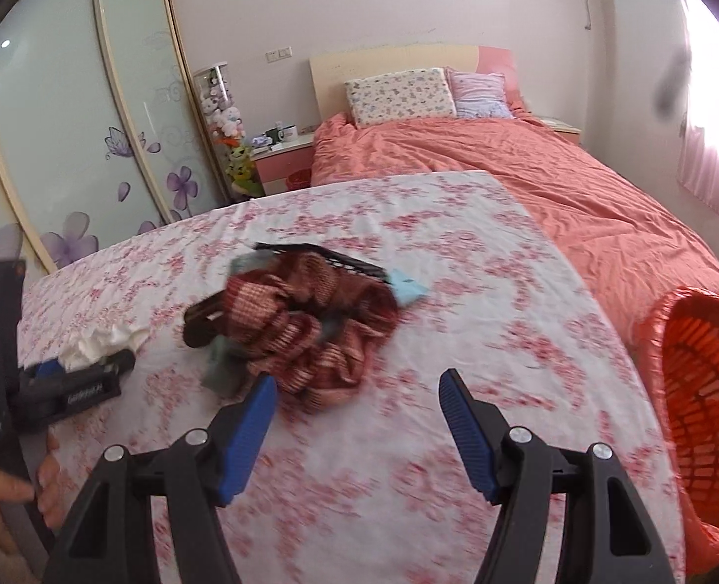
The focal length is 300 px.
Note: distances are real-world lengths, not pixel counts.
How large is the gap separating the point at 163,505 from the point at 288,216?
0.303 m

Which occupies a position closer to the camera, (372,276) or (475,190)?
(372,276)

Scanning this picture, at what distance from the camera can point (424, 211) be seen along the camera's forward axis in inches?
11.70

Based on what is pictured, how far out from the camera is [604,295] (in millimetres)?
474

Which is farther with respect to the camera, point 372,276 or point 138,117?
point 138,117

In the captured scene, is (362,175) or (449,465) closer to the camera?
(449,465)

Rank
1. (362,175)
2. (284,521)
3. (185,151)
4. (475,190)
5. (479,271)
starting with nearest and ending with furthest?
(284,521), (479,271), (475,190), (362,175), (185,151)

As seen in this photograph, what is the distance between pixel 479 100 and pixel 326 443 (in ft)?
7.157

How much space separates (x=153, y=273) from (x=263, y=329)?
0.262 meters

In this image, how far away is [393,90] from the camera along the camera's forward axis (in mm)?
1599

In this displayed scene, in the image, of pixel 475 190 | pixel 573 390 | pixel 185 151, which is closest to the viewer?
pixel 573 390

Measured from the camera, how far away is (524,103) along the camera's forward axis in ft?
5.758

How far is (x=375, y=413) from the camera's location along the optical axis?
0.151 meters

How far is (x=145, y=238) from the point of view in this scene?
396mm

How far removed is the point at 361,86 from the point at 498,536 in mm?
2061

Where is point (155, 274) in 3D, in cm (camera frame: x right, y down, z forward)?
(-23.9, -2.2, 29.9)

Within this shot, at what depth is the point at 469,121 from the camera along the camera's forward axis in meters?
1.561

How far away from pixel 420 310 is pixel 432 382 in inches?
2.18

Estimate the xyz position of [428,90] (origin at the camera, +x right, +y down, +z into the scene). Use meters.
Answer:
(0.437, -1.296, 1.599)

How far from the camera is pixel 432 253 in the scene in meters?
0.245

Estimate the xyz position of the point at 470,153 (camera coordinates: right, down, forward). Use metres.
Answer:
(0.489, -0.618, 1.179)

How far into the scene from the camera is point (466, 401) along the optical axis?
0.288 ft

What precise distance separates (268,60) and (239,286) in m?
2.236
